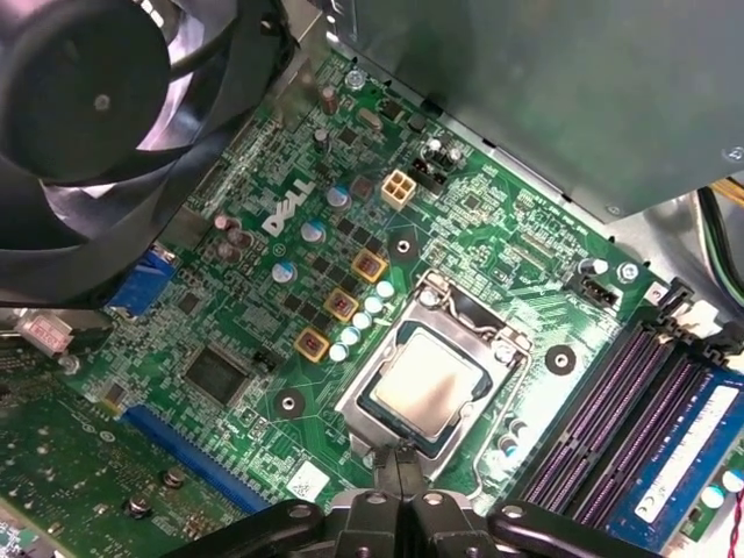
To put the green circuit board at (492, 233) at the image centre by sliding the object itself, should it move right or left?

left

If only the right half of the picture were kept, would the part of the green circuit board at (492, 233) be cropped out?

no

